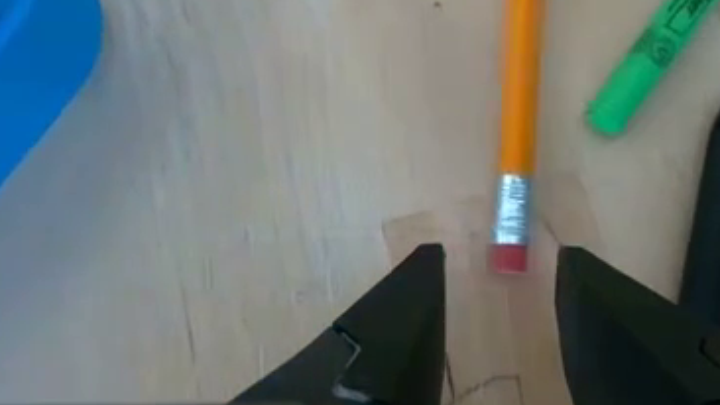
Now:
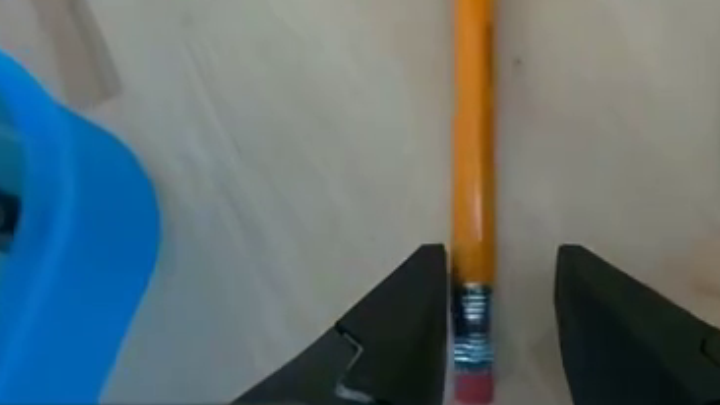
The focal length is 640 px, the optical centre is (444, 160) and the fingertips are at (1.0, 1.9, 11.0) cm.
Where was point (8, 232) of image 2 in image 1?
out of view
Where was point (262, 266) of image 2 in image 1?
[180, 111]
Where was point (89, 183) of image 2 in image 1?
out of view
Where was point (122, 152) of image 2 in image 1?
out of view
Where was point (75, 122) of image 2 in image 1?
out of view
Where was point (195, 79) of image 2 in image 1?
out of view
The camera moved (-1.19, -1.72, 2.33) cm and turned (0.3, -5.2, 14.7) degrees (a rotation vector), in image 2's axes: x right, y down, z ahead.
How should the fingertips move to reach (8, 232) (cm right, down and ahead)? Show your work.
Same point in image 1: out of view, so can't triangulate
Depth ≈ 11.6 cm
Right of the camera = (x − centre x) × depth ÷ focal length = (8 − 444) × 11.6 ÷ 640 = -7.9 cm
Down from the camera = (y − centre y) × depth ÷ focal length = (232 − 160) × 11.6 ÷ 640 = 1.3 cm
From the fingertips = (right, down, depth) − fingertips = (-7.9, 1.3, 11.6) − (1.0, 1.9, 11.0) = (-8.9, -0.6, 0.6) cm
If I closed now, would that point be between the fingertips? no
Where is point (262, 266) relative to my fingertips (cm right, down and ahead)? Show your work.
Same point in image 1: (180, 111)
Lens distortion: small
Without the rotation = (180, 111) rotated by (-0.3, 5.2, -14.7) degrees = (242, 175)
Parallax in y = 175 − 266 = -91 px
Pixels from centre = 175 − 160 = 15 px
Depth = (focal length × move down − pixels from centre × move ahead) ÷ parallax = (640 × (-1.72) − 15 × 2.33) ÷ (-91) = (-1100.8 − 34.95) ÷ (-91) = -1135.75 ÷ (-91) = 12.5 cm
Right of the camera = (x − centre x) × depth ÷ focal length = (262 − 444) × 12.5 ÷ 640 = -3.6 cm
Down from the camera = (y − centre y) × depth ÷ focal length = (266 − 160) × 12.5 ÷ 640 = 2.1 cm
From the fingertips = (right, down, depth) − fingertips = (-3.6, 2.1, 12.5) − (1.0, 1.9, 11.0) = (-4.6, 0.2, 1.5) cm
If I closed now, would that point be between the fingertips? maybe
